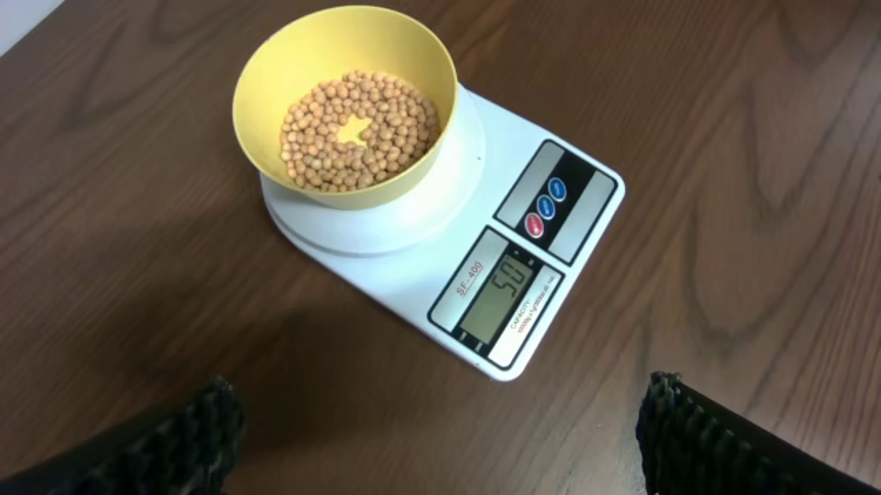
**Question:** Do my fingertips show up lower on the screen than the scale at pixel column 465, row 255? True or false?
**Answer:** True

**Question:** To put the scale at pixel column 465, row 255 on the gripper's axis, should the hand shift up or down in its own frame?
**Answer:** Down

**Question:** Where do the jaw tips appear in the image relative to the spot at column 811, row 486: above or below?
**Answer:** Above

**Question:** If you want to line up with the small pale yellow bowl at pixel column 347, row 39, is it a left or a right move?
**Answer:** Left

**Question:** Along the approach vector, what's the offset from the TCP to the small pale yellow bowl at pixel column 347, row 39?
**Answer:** Around 8.7 inches

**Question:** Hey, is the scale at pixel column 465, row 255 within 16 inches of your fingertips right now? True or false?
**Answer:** True

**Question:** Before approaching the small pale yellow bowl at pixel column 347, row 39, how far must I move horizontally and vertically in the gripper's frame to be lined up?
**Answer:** Left by 2.2 inches, up by 2.7 inches

